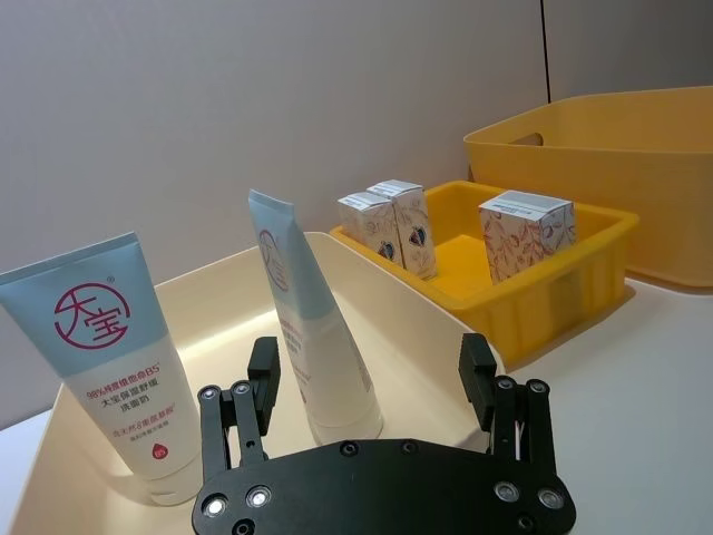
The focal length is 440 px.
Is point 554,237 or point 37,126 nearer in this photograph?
point 554,237

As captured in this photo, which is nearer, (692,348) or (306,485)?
(306,485)

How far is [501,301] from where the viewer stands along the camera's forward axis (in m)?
0.290

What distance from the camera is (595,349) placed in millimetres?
323

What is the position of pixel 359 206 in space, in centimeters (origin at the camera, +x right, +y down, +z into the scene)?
(0.4, -6.1, 43.1)

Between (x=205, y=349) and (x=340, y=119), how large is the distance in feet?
0.936

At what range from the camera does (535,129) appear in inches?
22.52

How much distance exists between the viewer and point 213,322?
1.558 ft

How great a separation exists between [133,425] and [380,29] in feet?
1.418

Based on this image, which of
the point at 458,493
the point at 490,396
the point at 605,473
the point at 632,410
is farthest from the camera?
the point at 632,410

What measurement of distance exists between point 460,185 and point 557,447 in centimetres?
33.4

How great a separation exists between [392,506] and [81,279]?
0.220 meters

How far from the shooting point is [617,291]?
359 mm

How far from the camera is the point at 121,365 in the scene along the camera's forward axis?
0.257 meters

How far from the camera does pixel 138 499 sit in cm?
29.6

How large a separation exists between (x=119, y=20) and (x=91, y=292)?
265mm

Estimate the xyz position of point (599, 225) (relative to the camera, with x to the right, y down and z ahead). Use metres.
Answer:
(0.203, -0.036, 0.362)

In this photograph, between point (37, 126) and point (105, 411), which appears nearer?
point (105, 411)

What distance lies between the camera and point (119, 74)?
0.385 metres

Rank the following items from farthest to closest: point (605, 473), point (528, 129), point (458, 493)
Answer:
point (528, 129) > point (605, 473) > point (458, 493)

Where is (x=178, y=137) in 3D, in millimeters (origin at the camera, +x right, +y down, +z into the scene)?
(-170, -127, 420)

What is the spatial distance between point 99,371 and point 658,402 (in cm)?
33.9

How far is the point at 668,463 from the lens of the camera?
23.6 cm
